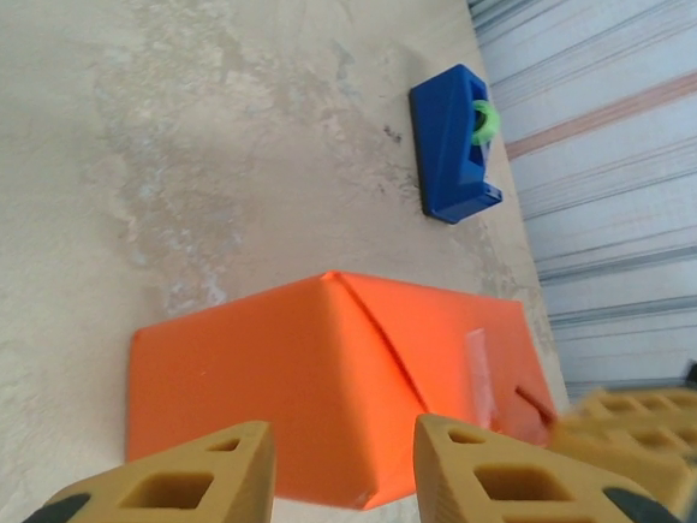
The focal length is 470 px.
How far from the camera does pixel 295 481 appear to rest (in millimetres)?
148

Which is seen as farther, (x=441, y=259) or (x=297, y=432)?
(x=441, y=259)

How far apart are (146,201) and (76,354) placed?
91 millimetres

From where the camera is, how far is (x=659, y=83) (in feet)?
2.20

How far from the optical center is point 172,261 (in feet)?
0.88

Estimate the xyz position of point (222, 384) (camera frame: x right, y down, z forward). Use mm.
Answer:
(-48, 47, 177)

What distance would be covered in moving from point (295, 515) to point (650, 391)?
22.0cm

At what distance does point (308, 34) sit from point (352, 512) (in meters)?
0.39

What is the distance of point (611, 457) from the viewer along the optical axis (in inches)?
5.57

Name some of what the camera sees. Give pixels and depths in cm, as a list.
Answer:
- paper (317, 378): 14.5 cm

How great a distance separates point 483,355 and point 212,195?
7.68 inches

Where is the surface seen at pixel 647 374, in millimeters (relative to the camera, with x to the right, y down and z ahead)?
(455, 172, 716)

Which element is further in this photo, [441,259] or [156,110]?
[441,259]

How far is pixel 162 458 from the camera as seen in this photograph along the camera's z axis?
0.07m

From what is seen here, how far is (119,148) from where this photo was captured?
0.847 ft

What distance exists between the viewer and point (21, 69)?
0.23 meters

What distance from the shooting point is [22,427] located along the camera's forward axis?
0.20m
